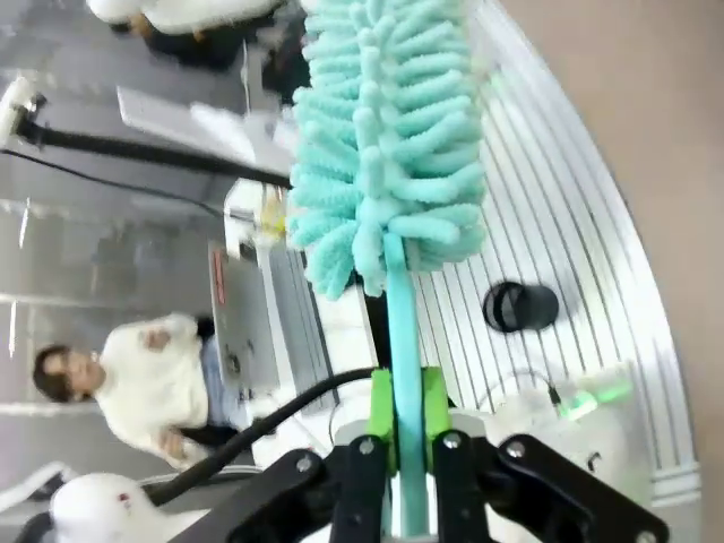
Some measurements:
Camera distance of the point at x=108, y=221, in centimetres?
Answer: About 224.5 cm.
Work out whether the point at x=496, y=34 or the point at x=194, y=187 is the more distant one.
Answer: The point at x=194, y=187 is the farther one.
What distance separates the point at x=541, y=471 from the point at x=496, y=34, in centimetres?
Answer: That's roughly 70.9 cm.
